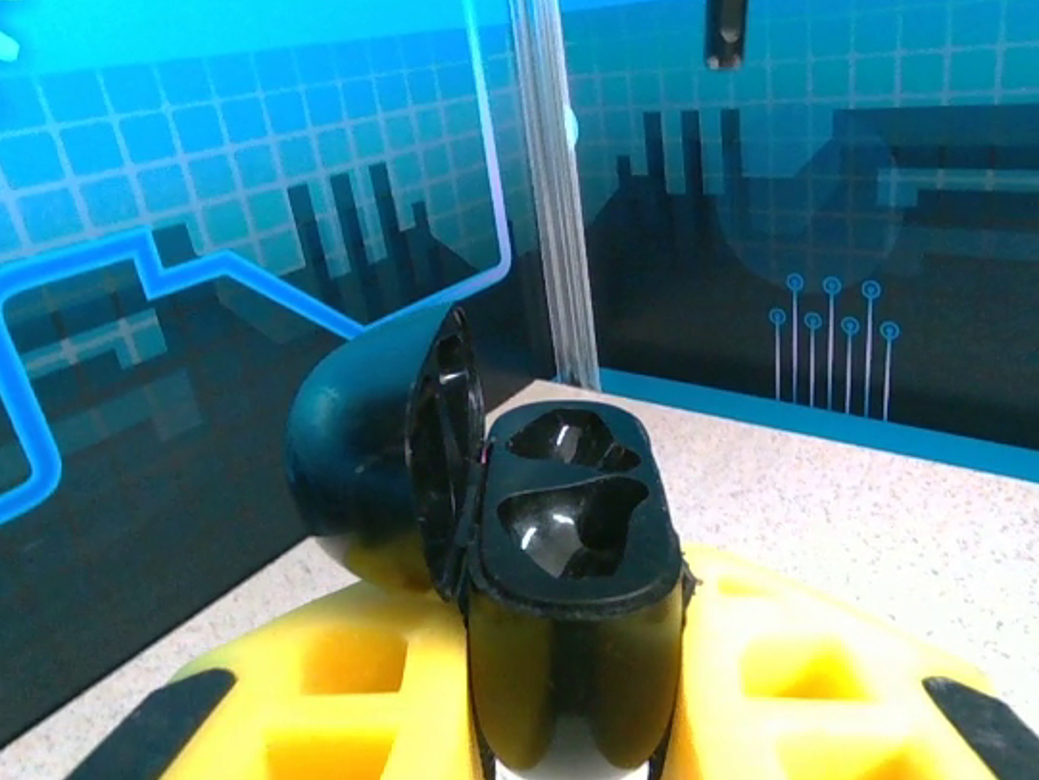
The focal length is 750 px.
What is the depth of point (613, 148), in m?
0.811
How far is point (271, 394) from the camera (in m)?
0.615
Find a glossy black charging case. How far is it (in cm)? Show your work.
Location: (536, 521)
Opposite edges: (360, 336), (670, 715)
Span in pixels = sqrt((670 - 360)**2 + (715 - 336)**2) = 490 px
Actual span ~ 4.8 cm
Depth = focal length * actual span / span in pixels = 750 * 4.8 / 490 = 7.3 cm
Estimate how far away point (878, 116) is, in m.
0.642
